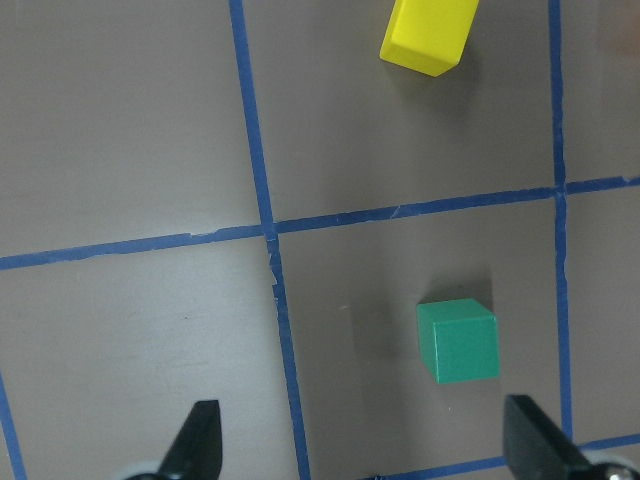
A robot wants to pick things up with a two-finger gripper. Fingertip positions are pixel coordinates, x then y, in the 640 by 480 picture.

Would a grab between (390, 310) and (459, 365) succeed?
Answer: No

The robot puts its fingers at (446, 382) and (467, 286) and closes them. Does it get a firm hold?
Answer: Yes

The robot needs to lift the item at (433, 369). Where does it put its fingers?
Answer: [[412, 361], [490, 305]]

